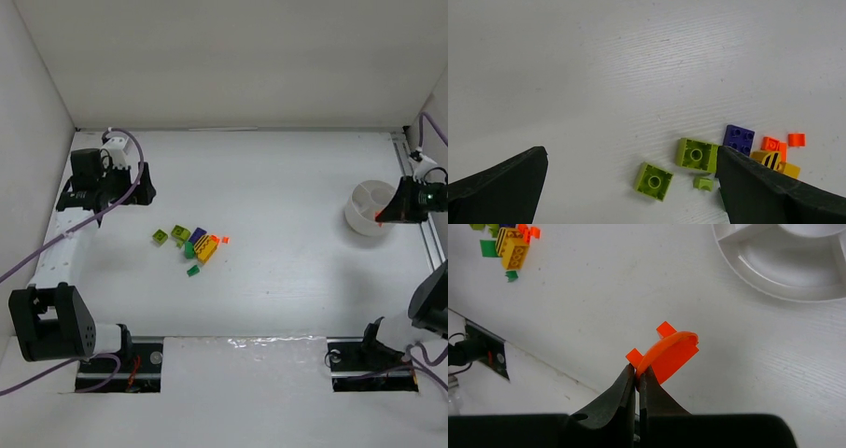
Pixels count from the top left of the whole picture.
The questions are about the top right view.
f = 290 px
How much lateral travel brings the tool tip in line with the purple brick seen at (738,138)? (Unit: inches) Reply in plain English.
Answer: The TCP must translate sideways to align with the purple brick seen at (738,138), by 4.7 inches right.
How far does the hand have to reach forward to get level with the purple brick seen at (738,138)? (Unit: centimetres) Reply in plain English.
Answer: Measured along the approach axis, the fingertips are short of the purple brick seen at (738,138) by 11.0 centimetres.
